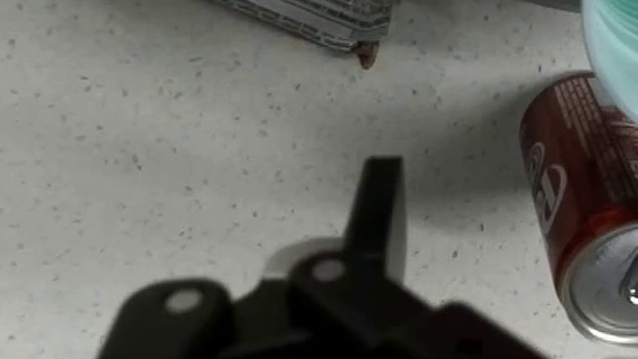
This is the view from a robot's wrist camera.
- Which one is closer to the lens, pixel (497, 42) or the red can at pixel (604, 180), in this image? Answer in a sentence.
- Comparing pixel (497, 42) with the red can at pixel (604, 180), the nearer to the camera is the red can at pixel (604, 180).
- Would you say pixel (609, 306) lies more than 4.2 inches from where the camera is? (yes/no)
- Yes
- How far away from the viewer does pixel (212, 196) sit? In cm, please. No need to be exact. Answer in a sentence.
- Seen from the camera, pixel (212, 196) lies at a depth of 38 centimeters.
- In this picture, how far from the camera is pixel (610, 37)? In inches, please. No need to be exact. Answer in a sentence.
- The range from the camera to pixel (610, 37) is 8 inches.
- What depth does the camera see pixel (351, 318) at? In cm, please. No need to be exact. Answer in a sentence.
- The estimated depth of pixel (351, 318) from the camera is 10 centimeters.
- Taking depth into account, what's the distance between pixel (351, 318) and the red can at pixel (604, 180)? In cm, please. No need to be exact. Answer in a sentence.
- A string stretched from pixel (351, 318) to the red can at pixel (604, 180) would measure 18 centimeters.
